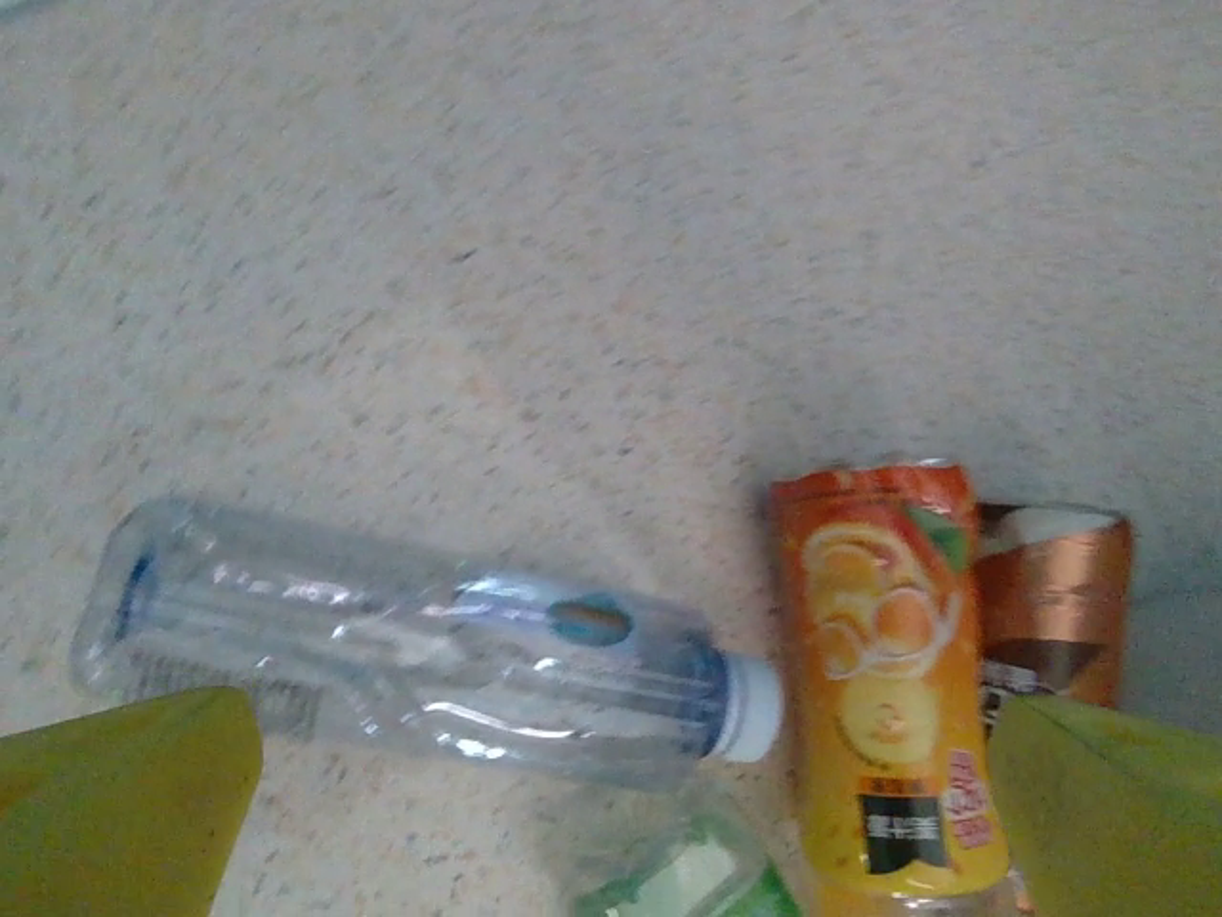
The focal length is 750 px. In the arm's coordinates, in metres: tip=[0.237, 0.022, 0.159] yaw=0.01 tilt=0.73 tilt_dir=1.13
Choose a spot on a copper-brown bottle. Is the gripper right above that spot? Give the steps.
Copper-brown bottle: at (1056, 602)
Where the gripper would land: (451, 642)
Error right in the image ≈ 0.185 m
Error up in the image ≈ 0.013 m
Image right, in the arm's axes = (cos(yaw), sin(yaw)) = (cos(0.01), sin(0.01)) = (1.000, 0.010)
Image up, in the arm's axes = (-sin(yaw), cos(yaw)) = (-0.010, 1.000)
Move = error right * image right + error up * image up = 0.185 * (1.000, 0.010) + 0.013 * (-0.010, 1.000) = (0.185, 0.015) m
Goal = tip + move = (0.237, 0.022) + (0.185, 0.015) = (0.422, 0.037) m
Length of the move = sqrt(0.185^2 + 0.015^2) = 0.186 m
Lined up (within 0.02 m)? 0.186 >= 0.02, so no
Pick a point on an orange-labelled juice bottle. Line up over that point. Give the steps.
Orange-labelled juice bottle: at (883, 707)
Where the gripper would land: (451, 642)
Error right in the image ≈ 0.119 m
Error up in the image ≈ -0.017 m
Image right, in the arm's axes = (cos(yaw), sin(yaw)) = (cos(0.01), sin(0.01)) = (1.000, 0.010)
Image up, in the arm's axes = (-sin(yaw), cos(yaw)) = (-0.010, 1.000)
Move = error right * image right + error up * image up = 0.119 * (1.000, 0.010) + (-0.017) * (-0.010, 1.000) = (0.119, -0.016) m
Goal = tip + move = (0.237, 0.022) + (0.119, -0.016) = (0.356, 0.006) m
Length of the move = sqrt(0.119^2 + (-0.016)^2) = 0.120 m
Lined up already (within 0.02 m)? 0.120 >= 0.02, so no
